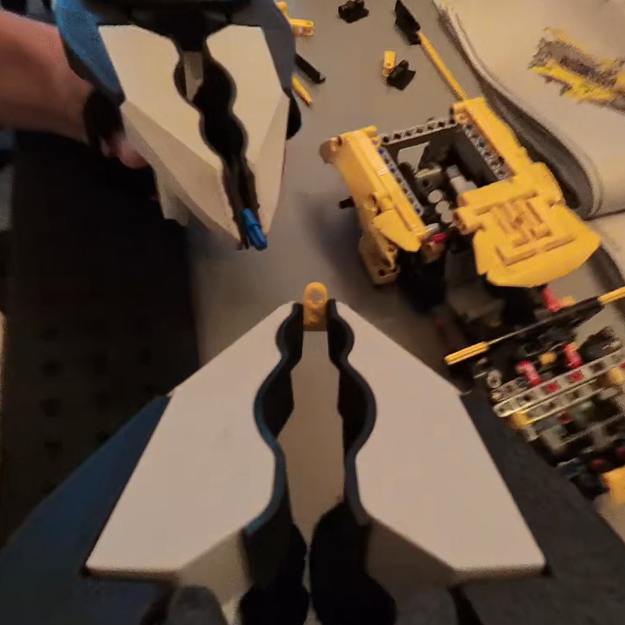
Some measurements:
(1) The surface at [360, 344] vs the surface at [603, 549]: how much deeper into the scene is the first? (in m) Tell me briefly.
Solution: Just about 0.049 m.
(2) How far off is the surface at [482, 147] from the surface at [221, 166]? (in m) Tell me briefly.
Solution: They're about 0.207 m apart.
(3) Do you think the surface at [482, 147] or the surface at [91, 364] is closer to the camera? Tell me briefly.
Solution: Going with the surface at [91, 364].
